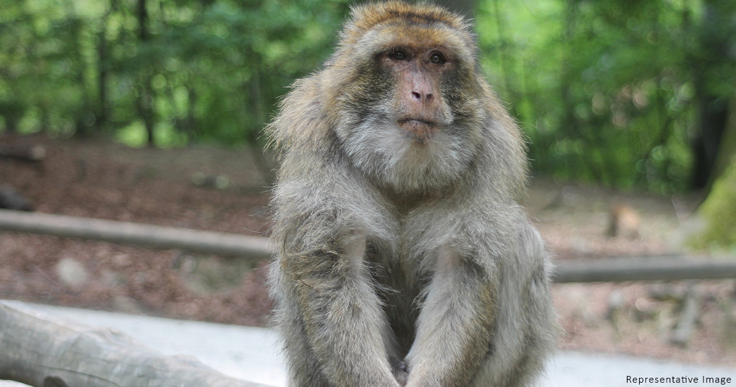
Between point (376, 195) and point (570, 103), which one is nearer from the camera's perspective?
point (376, 195)

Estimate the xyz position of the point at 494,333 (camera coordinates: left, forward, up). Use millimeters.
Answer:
(-600, 3105, -664)

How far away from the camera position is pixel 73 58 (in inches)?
476

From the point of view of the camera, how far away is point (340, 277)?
292cm

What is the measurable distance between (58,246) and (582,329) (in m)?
6.10

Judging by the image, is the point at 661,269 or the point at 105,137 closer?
the point at 661,269

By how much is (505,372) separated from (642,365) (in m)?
2.60

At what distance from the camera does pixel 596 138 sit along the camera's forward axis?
48.5 feet

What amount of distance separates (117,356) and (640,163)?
14.7m

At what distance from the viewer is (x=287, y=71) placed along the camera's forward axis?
8.95m

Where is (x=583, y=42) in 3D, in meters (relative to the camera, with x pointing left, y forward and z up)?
(-4.15, 12.55, 2.91)

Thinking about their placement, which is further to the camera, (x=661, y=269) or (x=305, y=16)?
(x=305, y=16)

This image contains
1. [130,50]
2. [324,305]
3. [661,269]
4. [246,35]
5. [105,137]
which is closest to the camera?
[324,305]

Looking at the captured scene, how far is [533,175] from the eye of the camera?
12336 millimetres

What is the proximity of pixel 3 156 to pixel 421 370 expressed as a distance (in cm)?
920

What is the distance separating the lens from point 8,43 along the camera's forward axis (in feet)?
37.4

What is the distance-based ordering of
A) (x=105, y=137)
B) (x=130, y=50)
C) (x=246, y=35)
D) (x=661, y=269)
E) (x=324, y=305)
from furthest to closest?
(x=105, y=137) → (x=130, y=50) → (x=246, y=35) → (x=661, y=269) → (x=324, y=305)

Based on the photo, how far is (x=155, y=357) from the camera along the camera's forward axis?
3.02 m

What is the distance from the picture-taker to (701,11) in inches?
458

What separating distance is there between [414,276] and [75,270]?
17.5 feet

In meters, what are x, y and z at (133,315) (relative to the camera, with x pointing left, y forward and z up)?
(2.30, 6.40, -1.20)

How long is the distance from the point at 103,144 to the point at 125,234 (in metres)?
6.21

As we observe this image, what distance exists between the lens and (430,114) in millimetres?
2865
